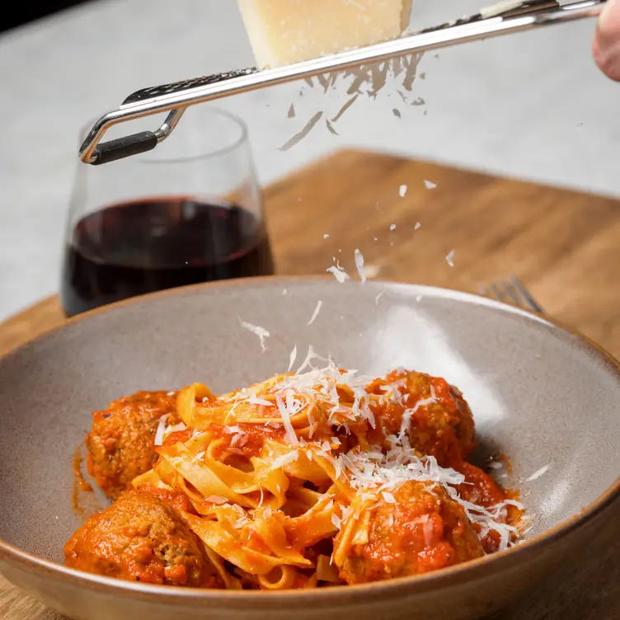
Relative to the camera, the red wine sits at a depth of 0.63 m.
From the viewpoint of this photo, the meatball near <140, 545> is 0.49 m away.
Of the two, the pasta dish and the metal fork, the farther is the metal fork.
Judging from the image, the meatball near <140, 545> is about 0.04 m long.
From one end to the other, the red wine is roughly 0.08 m.
